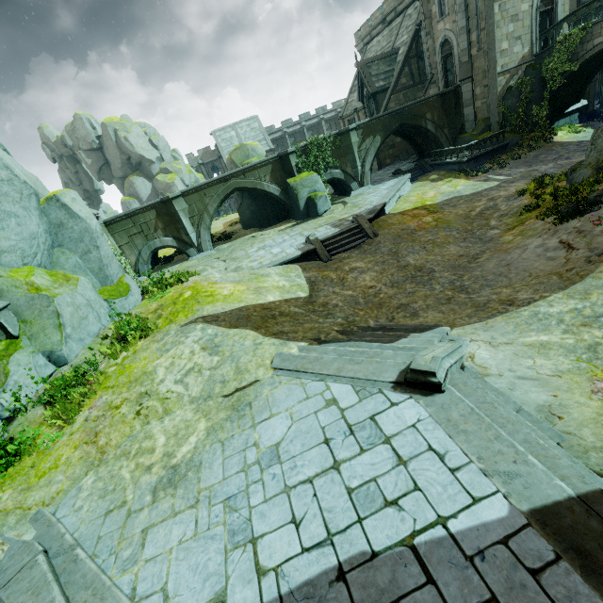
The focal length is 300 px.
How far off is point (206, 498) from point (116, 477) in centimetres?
259

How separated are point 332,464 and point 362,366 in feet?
7.65

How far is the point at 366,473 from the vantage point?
4719 mm

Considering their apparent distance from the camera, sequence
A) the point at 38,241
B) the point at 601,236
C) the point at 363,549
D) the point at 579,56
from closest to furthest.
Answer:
the point at 363,549 < the point at 601,236 < the point at 38,241 < the point at 579,56

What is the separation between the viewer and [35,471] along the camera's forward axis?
694 centimetres

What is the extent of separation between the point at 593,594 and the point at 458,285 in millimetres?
9056

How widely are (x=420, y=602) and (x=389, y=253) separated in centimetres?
1267

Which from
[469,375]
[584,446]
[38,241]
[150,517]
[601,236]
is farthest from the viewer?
[38,241]

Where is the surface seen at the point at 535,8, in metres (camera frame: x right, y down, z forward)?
(16.84, -21.11, 21.69)

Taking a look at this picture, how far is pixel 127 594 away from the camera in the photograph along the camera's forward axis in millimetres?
4359

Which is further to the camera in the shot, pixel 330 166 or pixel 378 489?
pixel 330 166

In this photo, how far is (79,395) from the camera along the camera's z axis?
28.9 feet

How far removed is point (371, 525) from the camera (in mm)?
4094

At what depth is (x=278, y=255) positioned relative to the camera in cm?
1709

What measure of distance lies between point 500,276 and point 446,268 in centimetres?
212

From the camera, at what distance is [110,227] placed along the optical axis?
2191cm

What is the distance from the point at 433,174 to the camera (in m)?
25.2

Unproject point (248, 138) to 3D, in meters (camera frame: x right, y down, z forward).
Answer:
(-9.22, -28.31, 52.22)

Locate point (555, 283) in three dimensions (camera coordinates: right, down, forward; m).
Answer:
(7.01, -0.51, 8.32)

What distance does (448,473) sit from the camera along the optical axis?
433 centimetres

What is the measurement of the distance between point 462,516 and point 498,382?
3137 millimetres

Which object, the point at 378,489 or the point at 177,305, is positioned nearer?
the point at 378,489

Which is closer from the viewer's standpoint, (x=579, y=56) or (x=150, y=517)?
(x=150, y=517)
